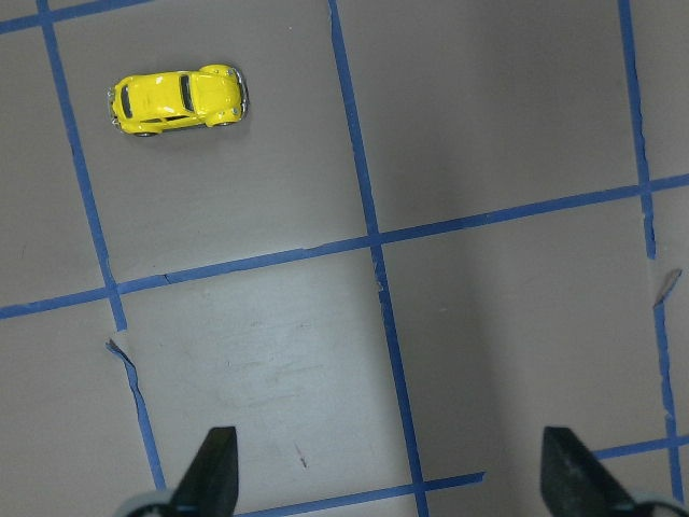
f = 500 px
Q: lateral offset of the yellow beetle car from the end effector's fingertips. left: 17.1 centimetres
How far to go forward till I'm level with the yellow beetle car? 26.2 centimetres
